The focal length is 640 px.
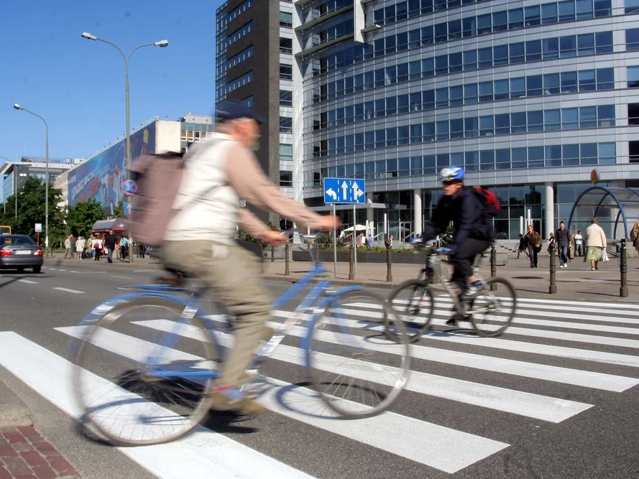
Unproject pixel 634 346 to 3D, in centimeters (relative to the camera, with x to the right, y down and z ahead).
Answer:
(340, 116, 692)

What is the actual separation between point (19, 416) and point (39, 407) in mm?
479

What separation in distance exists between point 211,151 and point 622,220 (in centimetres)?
3093

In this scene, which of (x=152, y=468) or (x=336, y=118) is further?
(x=336, y=118)

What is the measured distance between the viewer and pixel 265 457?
11.5 feet

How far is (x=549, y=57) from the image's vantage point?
1914 inches

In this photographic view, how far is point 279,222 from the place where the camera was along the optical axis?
60.0 meters

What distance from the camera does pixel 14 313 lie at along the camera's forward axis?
10.2m

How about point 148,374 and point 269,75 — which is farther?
point 269,75

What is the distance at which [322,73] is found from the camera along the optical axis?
64.7 meters

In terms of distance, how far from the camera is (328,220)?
12.0 ft

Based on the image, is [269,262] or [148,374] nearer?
[148,374]

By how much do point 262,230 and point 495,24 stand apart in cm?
5159

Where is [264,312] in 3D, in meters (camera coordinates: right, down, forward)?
(-0.31, 0.41, 3.59)

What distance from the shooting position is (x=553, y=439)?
12.4ft

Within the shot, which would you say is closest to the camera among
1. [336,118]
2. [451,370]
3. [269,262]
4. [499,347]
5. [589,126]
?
[451,370]

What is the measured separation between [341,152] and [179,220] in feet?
195

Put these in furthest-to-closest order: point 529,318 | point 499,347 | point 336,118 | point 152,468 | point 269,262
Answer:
point 336,118 > point 269,262 > point 529,318 > point 499,347 > point 152,468

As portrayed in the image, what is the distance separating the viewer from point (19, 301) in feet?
40.1

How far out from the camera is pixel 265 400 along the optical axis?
4.58m

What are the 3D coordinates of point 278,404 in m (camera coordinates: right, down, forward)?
(-0.29, 1.17, 4.49)

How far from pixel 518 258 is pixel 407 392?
99.2ft

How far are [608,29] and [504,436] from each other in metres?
49.9
